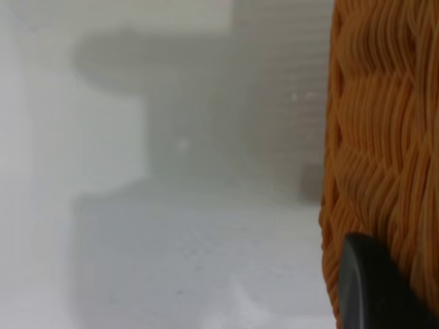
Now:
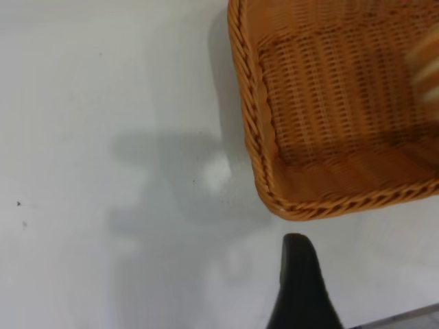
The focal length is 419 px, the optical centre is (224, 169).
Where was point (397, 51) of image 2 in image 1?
out of view
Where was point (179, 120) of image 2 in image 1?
[180, 174]
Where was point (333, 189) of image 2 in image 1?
out of view
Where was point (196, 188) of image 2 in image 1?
[191, 297]
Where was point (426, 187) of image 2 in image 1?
out of view
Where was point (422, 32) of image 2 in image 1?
out of view
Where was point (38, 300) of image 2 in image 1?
out of view
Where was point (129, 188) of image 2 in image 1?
[68, 285]
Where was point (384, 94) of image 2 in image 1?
out of view
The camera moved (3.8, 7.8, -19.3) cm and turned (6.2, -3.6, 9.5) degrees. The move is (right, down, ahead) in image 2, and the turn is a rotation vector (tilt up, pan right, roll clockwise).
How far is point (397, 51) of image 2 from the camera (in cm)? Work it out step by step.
Match in image 1: out of view, so can't triangulate
Depth: about 41.7 cm
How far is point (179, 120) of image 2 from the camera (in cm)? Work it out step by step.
Match in image 1: (180, 174)
Lens distortion: small
Without the rotation = (180, 174) rotated by (-6.2, 3.6, -9.5) degrees = (211, 224)
Shift in y = 224 - 120 = 104 px
Pixels from centre = 224 - 169 = 55 px
Depth = (focal length * move down - pixels from centre * move ahead) / shift = (419 * 7.8 - 55 * (-19.3)) / 104 = (3268.2 - (-1061.5)) / 104 = 4329.7 / 104 = 41.6 cm
